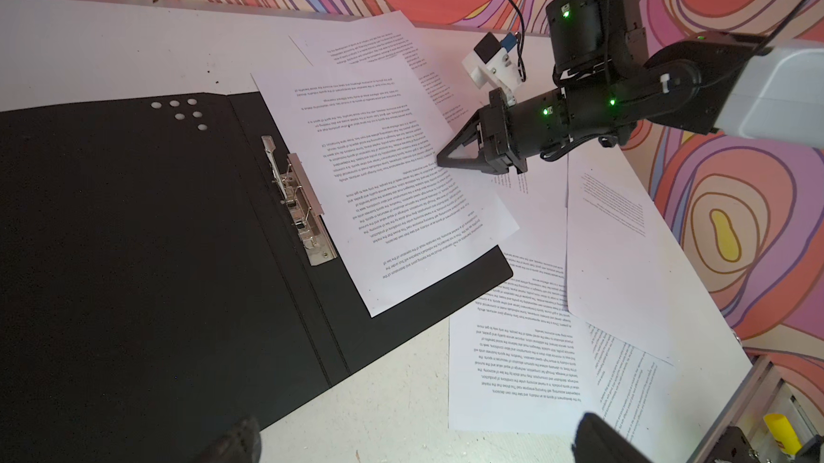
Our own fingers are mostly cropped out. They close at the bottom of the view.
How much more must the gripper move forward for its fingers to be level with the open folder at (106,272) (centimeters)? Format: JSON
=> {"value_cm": 15.5}
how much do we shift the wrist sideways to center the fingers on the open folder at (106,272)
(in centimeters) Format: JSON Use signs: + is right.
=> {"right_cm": -23.7}
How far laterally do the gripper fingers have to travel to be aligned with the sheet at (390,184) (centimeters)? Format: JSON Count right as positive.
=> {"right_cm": -2.5}
